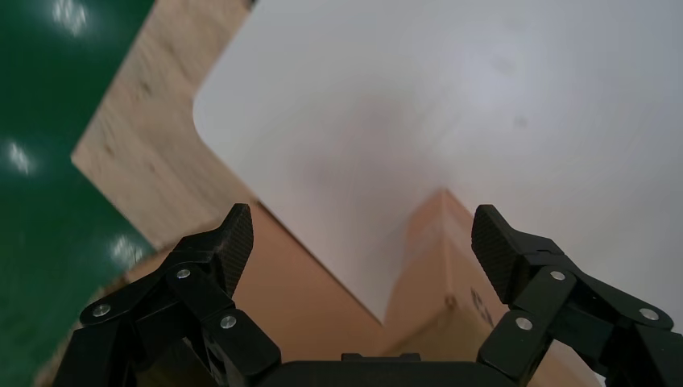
The surface at x=548, y=31 is at a depth of 12.1 inches.
Comparing the surface at x=238, y=153 and the surface at x=583, y=161, the more distant object is the surface at x=238, y=153.
The surface at x=574, y=185 lies at roughly 13.9 inches from the camera.
The z-distance from the camera to the surface at x=235, y=193 is 16.8 inches.
From the viewpoint of this photo, the surface at x=416, y=166 is 14.9 inches away.
Judging by eye, the surface at x=360, y=155 is 15.1 inches from the camera.
